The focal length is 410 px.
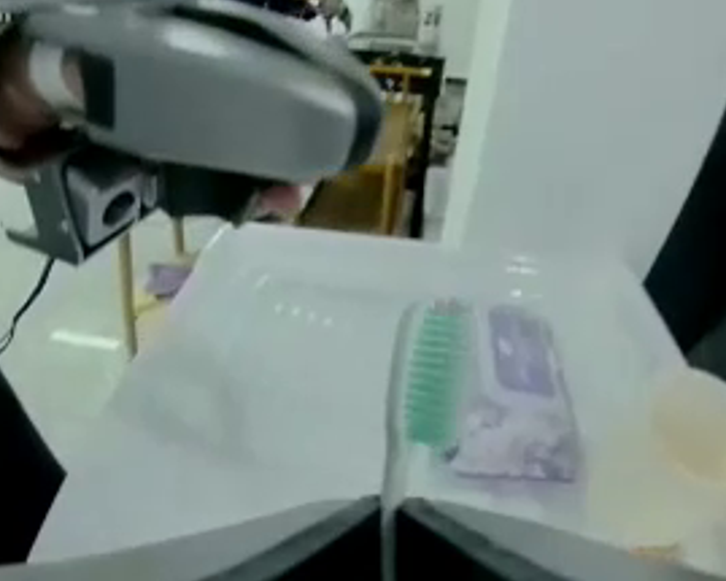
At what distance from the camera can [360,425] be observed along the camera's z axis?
12.21 inches

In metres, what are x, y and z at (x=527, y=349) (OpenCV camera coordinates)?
(0.142, 0.051, 0.332)

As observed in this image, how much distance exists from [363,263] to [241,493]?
9.61 inches

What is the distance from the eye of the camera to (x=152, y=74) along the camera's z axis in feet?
0.298

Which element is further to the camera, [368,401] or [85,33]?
[368,401]

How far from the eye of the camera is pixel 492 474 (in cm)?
26.7

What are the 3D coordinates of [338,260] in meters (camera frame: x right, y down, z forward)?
(-0.025, -0.031, 0.421)

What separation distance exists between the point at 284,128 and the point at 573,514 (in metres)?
0.295

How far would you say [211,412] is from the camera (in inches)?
12.26

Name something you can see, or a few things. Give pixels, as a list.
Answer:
- toothbrush (416, 379)

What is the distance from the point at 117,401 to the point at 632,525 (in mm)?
392

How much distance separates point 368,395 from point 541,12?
1.171 ft

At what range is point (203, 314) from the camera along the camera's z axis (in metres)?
0.378

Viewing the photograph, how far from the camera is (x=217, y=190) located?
0.157 meters

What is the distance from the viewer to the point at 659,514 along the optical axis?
0.613ft

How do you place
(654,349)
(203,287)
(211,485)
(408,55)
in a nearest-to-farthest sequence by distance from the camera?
(211,485), (654,349), (203,287), (408,55)

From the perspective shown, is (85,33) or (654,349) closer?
(85,33)

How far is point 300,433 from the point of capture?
0.995 ft
